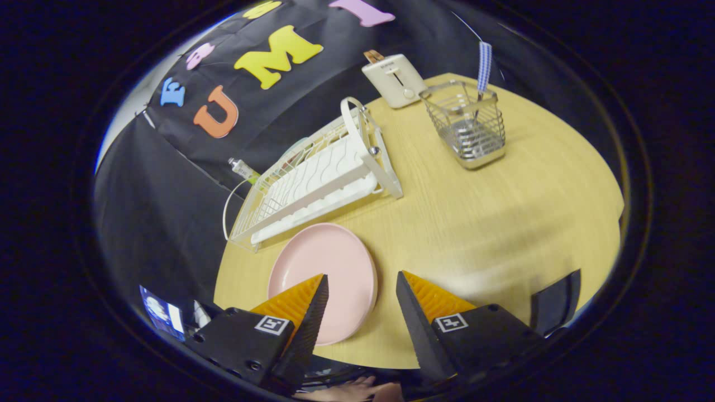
- Out of the surface at [321, 99] and the surface at [470, 240], which is closer in?
= surface at [470, 240]
- What's the depth of the surface at [403, 263] in this frame, in centimetres? Number only.
= 19.3
- Is the surface at [412, 311] nearer the camera than the surface at [412, 235] is?
= Yes
- Do you think the surface at [232, 156] or the surface at [397, 92] is closer to the camera?
= surface at [397, 92]
- Distance of the surface at [412, 311] relative to the surface at [232, 156], in centimetres? Number only.
= 112.1
